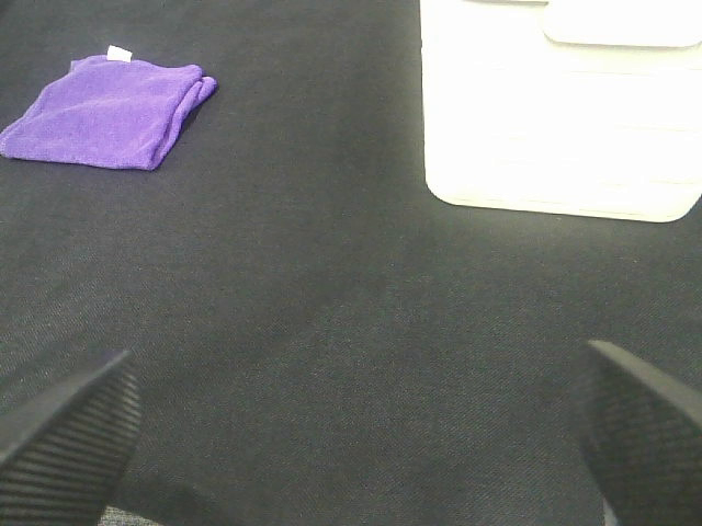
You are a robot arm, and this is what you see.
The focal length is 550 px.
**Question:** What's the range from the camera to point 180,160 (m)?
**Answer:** 0.534 m

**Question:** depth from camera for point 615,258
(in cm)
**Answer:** 43.5 cm

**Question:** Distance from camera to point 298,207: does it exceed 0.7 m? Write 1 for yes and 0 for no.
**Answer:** 0

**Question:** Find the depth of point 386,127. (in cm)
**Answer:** 55.3 cm

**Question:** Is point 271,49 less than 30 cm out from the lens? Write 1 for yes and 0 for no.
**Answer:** 0

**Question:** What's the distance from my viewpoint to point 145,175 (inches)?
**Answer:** 20.5 in

